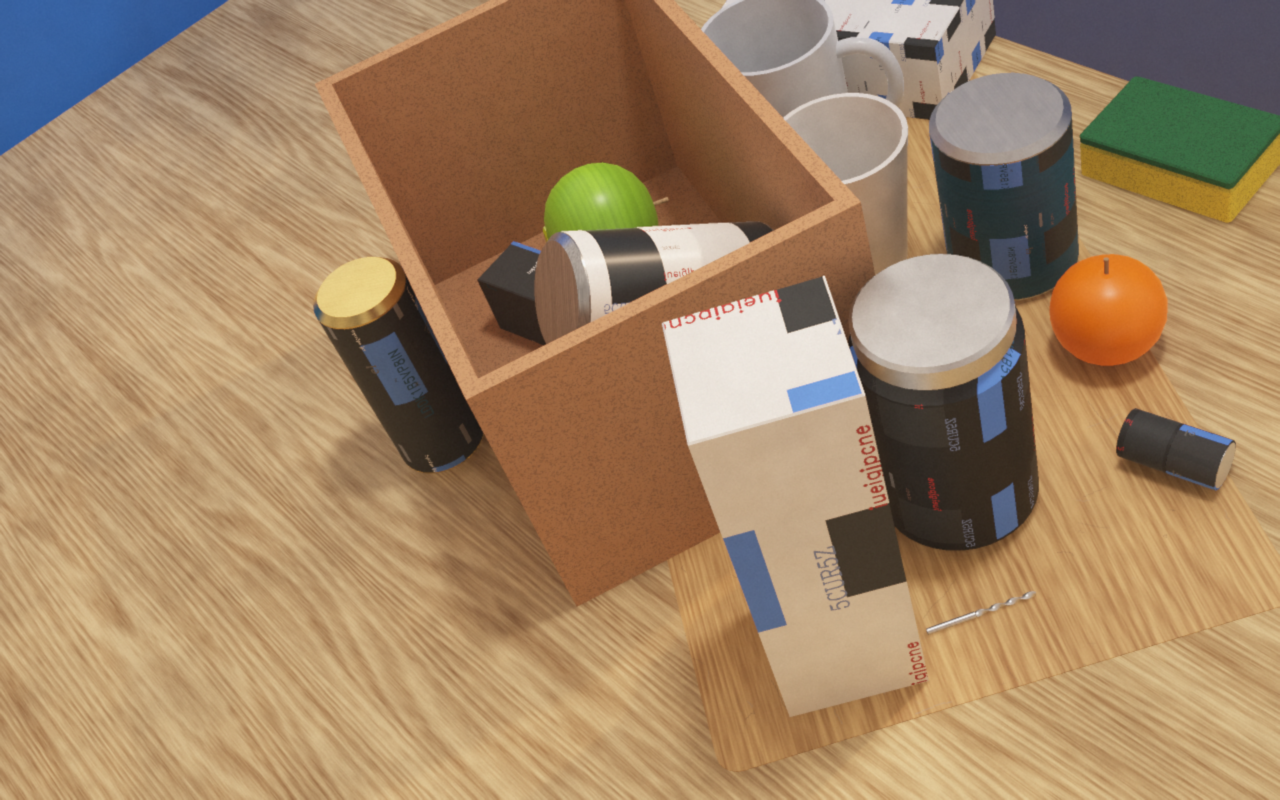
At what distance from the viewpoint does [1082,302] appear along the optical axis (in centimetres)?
74.2

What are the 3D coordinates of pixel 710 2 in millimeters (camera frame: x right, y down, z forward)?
(54, -304, 1101)

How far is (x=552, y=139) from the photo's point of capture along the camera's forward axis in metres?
0.924

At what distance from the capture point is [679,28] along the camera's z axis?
2.575 feet

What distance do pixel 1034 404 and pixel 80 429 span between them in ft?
2.024

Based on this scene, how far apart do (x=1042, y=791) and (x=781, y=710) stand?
0.412 ft

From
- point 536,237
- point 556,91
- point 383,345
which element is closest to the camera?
point 383,345

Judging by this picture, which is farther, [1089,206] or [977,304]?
[1089,206]

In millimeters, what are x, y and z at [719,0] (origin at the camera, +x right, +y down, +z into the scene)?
(61, -305, 1099)

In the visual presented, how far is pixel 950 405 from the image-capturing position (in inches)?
24.96

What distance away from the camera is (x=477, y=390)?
641 millimetres

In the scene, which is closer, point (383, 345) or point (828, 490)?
point (828, 490)

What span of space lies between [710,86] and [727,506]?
303mm

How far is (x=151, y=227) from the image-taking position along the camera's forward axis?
3.606ft

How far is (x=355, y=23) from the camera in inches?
48.01

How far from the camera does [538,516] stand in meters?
0.706

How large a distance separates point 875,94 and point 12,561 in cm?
62.6
